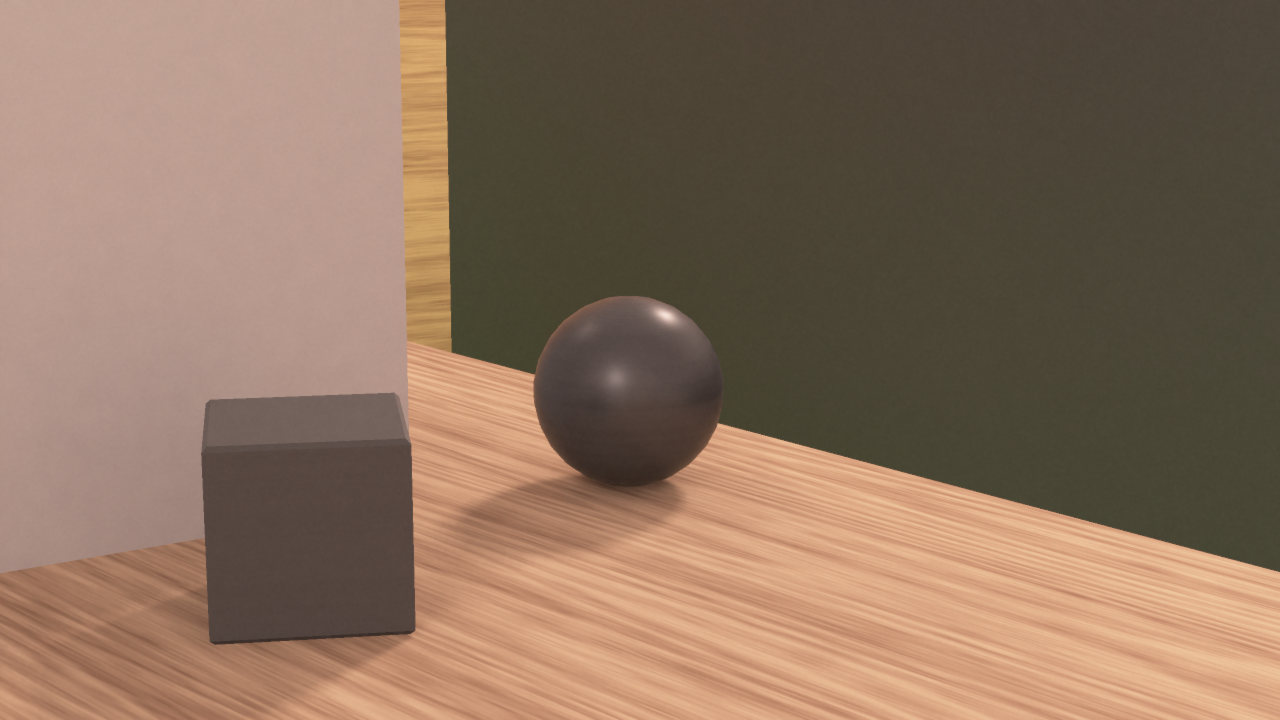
Of the ball seen at (628, 390) and the cube seen at (308, 518), the shallower in depth is the cube.
The distance between the camera and the surface at (394, 714) comes out to 17.3 in.
The cube seen at (308, 518) and the ball seen at (628, 390) sit about 4.6 in from each other.
